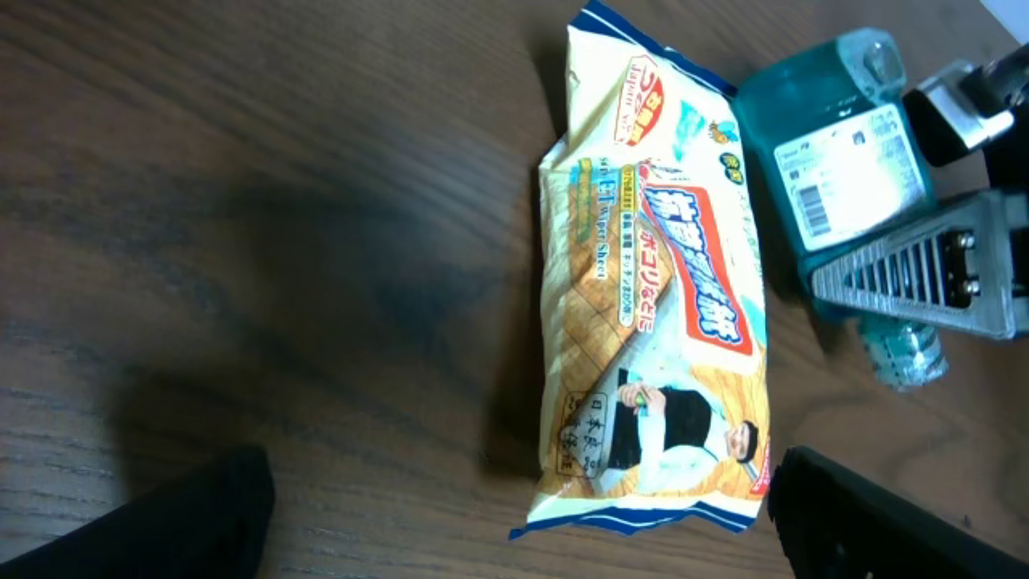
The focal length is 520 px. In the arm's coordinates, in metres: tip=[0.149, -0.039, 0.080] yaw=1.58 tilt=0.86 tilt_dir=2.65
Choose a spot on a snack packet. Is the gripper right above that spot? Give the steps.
Snack packet: at (655, 401)
Where the gripper would land: (379, 456)
Offset right in the picture ≈ 0.075 m
Offset up in the picture ≈ 0.018 m
Picture right, in the arm's axes = (cos(yaw), sin(yaw)) = (cos(1.58), sin(1.58)) = (-0.009, 1.000)
Picture up, in the arm's axes = (-sin(yaw), cos(yaw)) = (-1.000, -0.009)
Move = offset right × picture right + offset up × picture up = 0.075 × (-0.009, 1.000) + 0.018 × (-1.000, -0.009) = (-0.019, 0.075) m
Target = tip + move = (0.149, -0.039) + (-0.019, 0.075) = (0.130, 0.036) m
Length of the move = √((-0.019)² + 0.075²) = 0.077 m
Lined up (within 0.02 m)? 0.077 ≥ 0.02, so no
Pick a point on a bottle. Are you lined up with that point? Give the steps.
Bottle: at (830, 145)
Where the gripper would land: (379, 456)
Offset right in the picture ≈ 0.186 m
Offset up in the picture ≈ 0.140 m
Picture right, in the arm's axes = (cos(yaw), sin(yaw)) = (cos(1.58), sin(1.58)) = (-0.009, 1.000)
Picture up, in the arm's axes = (-sin(yaw), cos(yaw)) = (-1.000, -0.009)
Move = offset right × picture right + offset up × picture up = 0.186 × (-0.009, 1.000) + 0.140 × (-1.000, -0.009) = (-0.142, 0.185) m
Target = tip + move = (0.149, -0.039) + (-0.142, 0.185) = (0.007, 0.146) m
Length of the move = √((-0.142)² + 0.185²) = 0.233 m
Lined up (within 0.02 m)? 0.233 ≥ 0.02, so no
